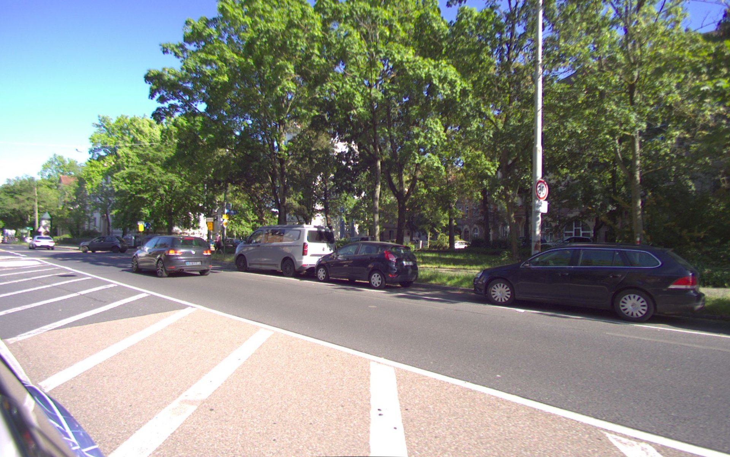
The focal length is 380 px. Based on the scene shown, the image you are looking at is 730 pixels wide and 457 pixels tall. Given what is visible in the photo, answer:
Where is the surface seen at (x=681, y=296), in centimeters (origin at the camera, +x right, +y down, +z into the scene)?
(586, 122, 691)

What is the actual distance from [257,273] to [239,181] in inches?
740

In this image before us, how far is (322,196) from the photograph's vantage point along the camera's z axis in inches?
1689

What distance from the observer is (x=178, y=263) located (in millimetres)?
12547

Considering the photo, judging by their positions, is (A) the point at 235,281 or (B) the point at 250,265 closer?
(A) the point at 235,281

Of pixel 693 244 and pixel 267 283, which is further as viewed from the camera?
pixel 693 244

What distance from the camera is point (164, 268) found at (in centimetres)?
1304

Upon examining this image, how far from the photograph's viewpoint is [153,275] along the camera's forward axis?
1355cm

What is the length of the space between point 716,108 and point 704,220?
393 centimetres

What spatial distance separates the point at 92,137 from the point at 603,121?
205 ft

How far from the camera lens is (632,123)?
1125 cm

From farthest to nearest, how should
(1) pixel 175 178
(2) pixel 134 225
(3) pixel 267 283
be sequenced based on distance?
(2) pixel 134 225, (1) pixel 175 178, (3) pixel 267 283

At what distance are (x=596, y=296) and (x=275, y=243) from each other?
11.1 meters

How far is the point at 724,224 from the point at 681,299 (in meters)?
10.0

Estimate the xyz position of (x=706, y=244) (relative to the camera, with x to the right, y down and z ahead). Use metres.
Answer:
(11.64, 0.56, 12.72)

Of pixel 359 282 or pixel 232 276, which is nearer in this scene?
pixel 359 282

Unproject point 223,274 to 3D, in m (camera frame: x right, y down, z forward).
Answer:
(-5.15, 1.75, 14.43)

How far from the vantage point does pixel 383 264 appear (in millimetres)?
11368

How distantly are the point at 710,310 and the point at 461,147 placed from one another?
48.7 ft

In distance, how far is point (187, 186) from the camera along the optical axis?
131ft

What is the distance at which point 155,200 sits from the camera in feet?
135

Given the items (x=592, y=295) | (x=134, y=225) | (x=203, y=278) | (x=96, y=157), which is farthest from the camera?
(x=96, y=157)

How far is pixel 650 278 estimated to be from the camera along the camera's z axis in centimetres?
726
